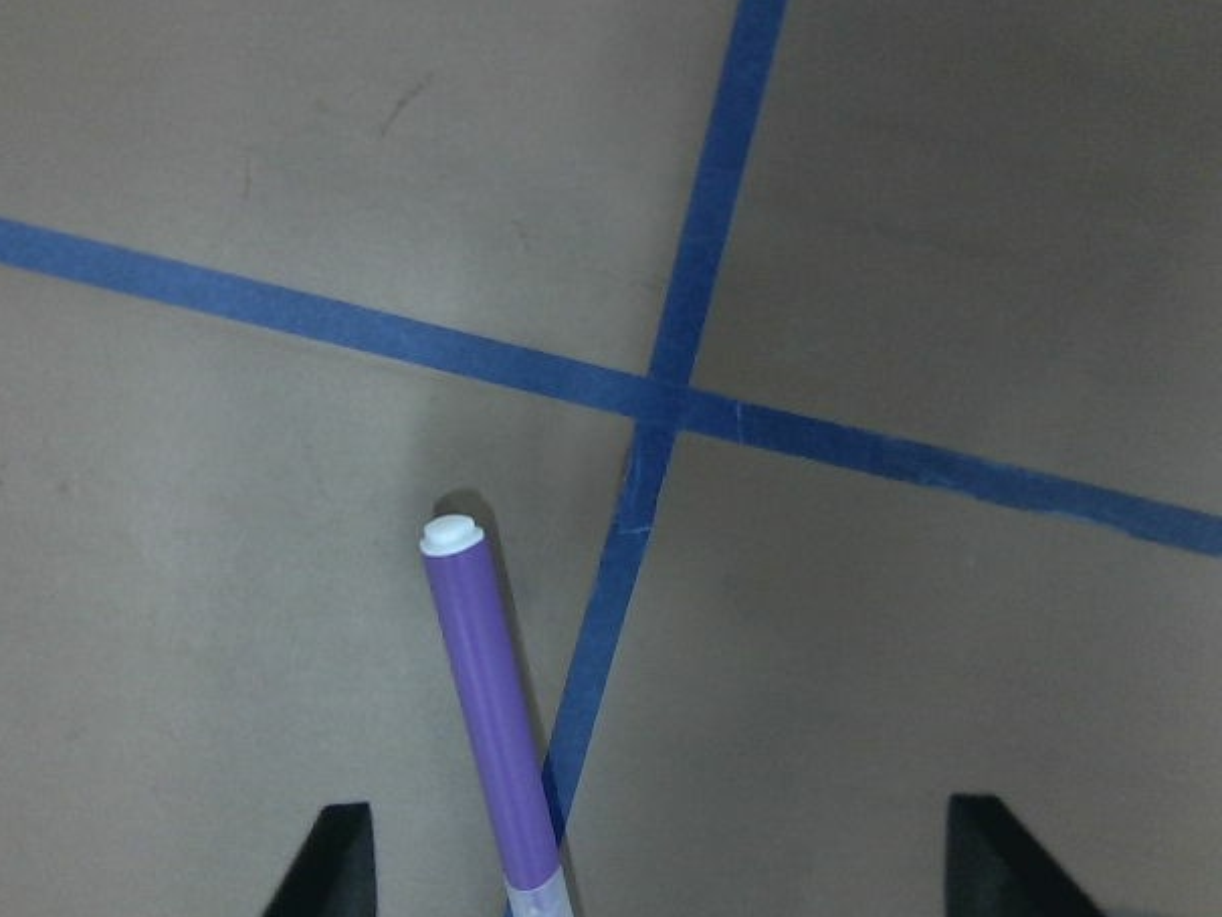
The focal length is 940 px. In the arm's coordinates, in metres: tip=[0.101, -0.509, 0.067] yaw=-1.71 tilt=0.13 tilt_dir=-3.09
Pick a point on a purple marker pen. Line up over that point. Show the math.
Purple marker pen: at (457, 552)
Going straight down, the gripper lands at: (624, 641)
Offset right in the image ≈ -0.038 m
Offset up in the image ≈ 0.029 m
Image right, in the arm's axes = (cos(yaw), sin(yaw)) = (cos(-1.71), sin(-1.71)) = (-0.139, -0.990)
Image up, in the arm's axes = (-sin(yaw), cos(yaw)) = (0.990, -0.139)
Move = offset right × image right + offset up × image up = -0.038 × (-0.139, -0.990) + 0.029 × (0.990, -0.139) = (0.034, 0.034) m
Goal = tip + move = (0.101, -0.509) + (0.034, 0.034) = (0.135, -0.475) m
Length of the move = √(0.034² + 0.034²) = 0.048 m
Lined up before the move (within 0.02 m)? 0.048 ≥ 0.02, so no
